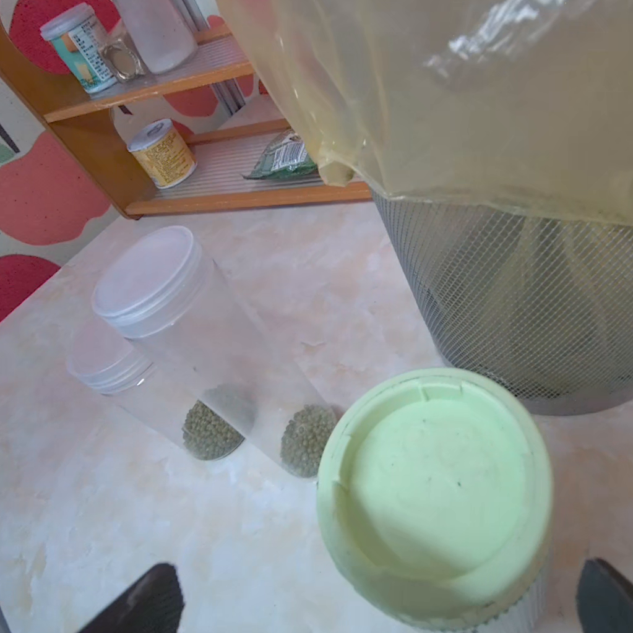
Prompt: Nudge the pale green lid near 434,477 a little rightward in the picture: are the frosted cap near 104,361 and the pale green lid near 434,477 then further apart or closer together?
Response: Further apart.

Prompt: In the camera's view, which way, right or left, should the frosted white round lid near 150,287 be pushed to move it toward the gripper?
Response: Right.

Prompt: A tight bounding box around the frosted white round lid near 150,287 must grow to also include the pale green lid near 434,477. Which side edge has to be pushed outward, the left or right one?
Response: Right.

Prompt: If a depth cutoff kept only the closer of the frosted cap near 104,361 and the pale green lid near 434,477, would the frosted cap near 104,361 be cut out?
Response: Yes.

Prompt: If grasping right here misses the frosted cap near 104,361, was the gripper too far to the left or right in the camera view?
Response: Right.

